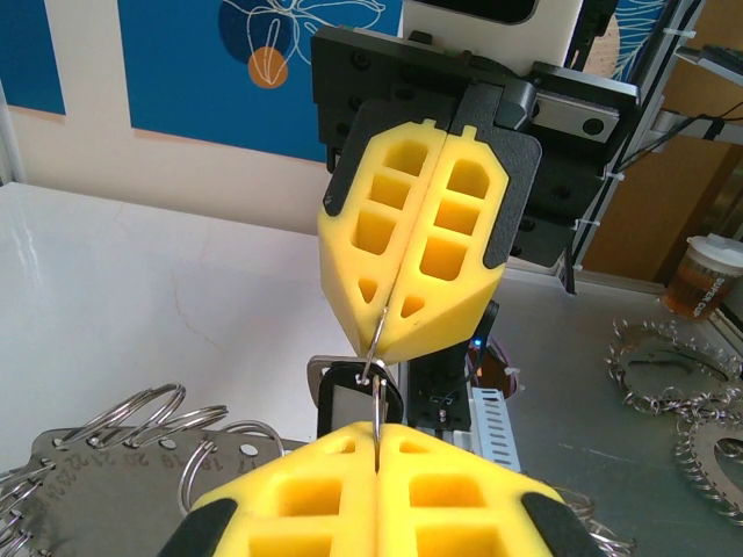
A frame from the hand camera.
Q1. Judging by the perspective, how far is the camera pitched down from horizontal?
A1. 33 degrees

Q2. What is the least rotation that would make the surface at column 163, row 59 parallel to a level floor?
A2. 88 degrees

